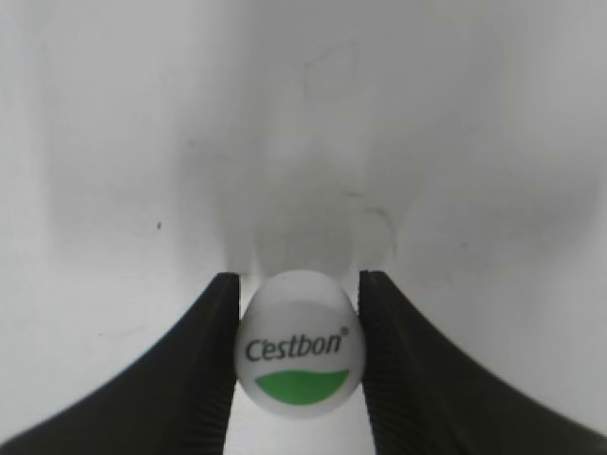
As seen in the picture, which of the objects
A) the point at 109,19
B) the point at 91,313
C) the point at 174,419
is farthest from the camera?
the point at 91,313

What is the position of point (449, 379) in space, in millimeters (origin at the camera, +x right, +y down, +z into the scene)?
(22, 27, 73)

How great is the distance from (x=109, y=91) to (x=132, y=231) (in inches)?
1.31

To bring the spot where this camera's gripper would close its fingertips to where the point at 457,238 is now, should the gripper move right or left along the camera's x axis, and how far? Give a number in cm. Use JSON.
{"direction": "right", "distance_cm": 3.9}

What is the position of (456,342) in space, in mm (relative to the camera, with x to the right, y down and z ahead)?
(41, 36, 126)

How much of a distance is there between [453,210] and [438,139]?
0.060 ft

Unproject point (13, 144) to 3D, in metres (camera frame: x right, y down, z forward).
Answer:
(-0.066, -0.015, 0.106)

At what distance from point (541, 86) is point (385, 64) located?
0.035 meters

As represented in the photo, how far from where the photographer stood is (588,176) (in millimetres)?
110

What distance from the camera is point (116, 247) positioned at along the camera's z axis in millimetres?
115

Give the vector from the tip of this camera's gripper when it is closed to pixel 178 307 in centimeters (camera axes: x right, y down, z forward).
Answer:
(-3.2, 0.0, 0.1)

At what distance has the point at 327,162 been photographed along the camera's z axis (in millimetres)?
108

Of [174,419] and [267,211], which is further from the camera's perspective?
[267,211]

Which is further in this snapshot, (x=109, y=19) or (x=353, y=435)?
(x=353, y=435)

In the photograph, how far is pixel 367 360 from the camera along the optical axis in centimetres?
10.6

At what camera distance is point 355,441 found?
13.9 centimetres

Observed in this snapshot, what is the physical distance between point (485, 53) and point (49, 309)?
0.122 meters

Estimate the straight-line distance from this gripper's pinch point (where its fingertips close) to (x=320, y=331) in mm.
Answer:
20

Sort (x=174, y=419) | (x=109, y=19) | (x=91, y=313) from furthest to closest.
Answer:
(x=91, y=313), (x=109, y=19), (x=174, y=419)

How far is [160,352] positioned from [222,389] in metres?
0.019

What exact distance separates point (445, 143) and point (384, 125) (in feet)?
0.048

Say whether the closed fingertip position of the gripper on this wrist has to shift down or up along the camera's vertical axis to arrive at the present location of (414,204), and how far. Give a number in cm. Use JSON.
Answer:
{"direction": "up", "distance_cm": 2.7}

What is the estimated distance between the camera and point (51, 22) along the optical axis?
97 millimetres

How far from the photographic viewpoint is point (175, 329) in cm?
8.9

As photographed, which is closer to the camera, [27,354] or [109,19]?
[109,19]

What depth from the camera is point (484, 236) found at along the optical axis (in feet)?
0.378

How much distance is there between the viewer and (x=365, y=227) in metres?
0.114
